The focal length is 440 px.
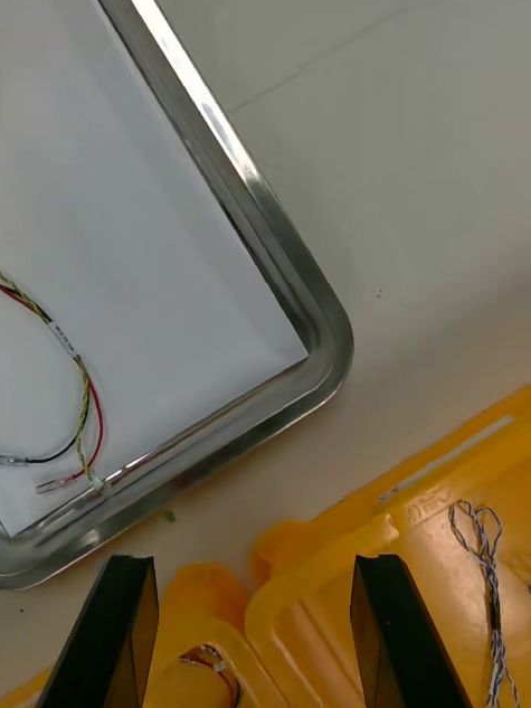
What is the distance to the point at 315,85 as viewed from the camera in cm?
26.2

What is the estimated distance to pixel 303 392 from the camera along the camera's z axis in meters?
0.248

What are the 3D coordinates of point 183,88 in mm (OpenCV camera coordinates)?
(-43, -141, 231)

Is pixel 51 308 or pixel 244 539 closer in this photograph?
pixel 51 308

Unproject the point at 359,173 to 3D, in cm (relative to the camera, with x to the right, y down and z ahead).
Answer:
(5.7, -11.0, 26.9)

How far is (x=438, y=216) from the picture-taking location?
27.5cm

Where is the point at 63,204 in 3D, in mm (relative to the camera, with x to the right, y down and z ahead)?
(-117, -87, 251)

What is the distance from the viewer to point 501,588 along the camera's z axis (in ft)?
0.968

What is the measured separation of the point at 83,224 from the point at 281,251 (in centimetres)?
11.7

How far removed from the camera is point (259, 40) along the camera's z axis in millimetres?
257

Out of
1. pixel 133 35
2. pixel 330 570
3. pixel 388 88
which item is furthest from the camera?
pixel 388 88

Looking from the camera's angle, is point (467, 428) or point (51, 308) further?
point (467, 428)

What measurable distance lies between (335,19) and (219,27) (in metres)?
0.069

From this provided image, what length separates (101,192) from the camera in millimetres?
253

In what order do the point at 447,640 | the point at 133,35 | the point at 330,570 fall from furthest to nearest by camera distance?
the point at 447,640
the point at 133,35
the point at 330,570

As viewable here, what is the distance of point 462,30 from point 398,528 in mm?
292

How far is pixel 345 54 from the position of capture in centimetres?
26.3

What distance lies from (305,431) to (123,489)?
0.116m

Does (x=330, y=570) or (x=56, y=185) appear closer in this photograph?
(x=330, y=570)

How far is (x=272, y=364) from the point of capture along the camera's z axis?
0.269m

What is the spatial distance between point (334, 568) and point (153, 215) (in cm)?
21.6

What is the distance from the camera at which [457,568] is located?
0.292 metres

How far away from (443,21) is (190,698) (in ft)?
1.485
